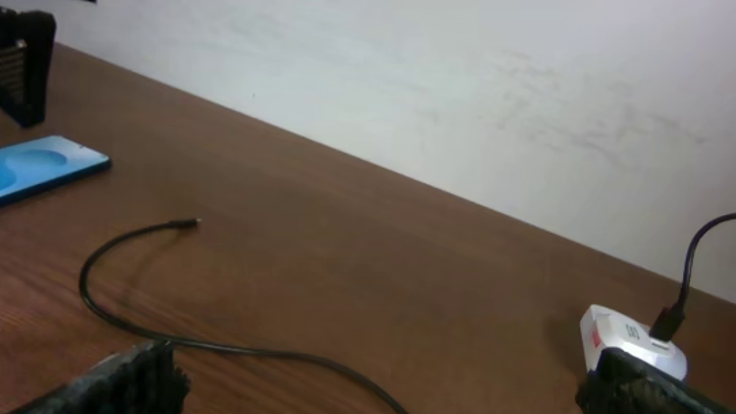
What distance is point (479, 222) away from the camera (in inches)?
22.79

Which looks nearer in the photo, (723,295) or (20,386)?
(20,386)

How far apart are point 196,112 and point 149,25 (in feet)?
0.544

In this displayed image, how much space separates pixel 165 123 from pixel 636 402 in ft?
2.003

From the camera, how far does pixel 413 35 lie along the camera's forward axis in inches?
22.22

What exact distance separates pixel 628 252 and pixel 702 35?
0.282 m

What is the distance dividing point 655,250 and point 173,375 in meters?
0.650

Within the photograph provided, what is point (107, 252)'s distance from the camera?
0.353m

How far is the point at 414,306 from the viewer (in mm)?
395

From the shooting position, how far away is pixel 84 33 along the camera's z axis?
0.710 metres

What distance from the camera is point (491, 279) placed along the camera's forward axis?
1.530 feet

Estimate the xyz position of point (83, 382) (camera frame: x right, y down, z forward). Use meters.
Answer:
(-0.047, 0.029, 0.074)

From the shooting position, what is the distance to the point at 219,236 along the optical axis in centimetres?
40.9

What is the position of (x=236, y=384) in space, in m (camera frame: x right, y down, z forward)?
(-0.084, 0.113, 0.283)

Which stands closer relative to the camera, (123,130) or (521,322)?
(521,322)

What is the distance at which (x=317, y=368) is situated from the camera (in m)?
0.309

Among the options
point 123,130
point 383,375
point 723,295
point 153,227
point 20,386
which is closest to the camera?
point 20,386

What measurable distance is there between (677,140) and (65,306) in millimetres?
639

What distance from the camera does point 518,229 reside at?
590mm

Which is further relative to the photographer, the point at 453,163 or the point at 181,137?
the point at 453,163

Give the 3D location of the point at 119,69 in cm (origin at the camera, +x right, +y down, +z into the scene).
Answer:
(-38.9, -21.6, 70.2)

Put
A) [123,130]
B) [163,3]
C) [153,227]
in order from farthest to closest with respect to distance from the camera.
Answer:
1. [163,3]
2. [123,130]
3. [153,227]

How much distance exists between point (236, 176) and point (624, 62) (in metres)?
0.475
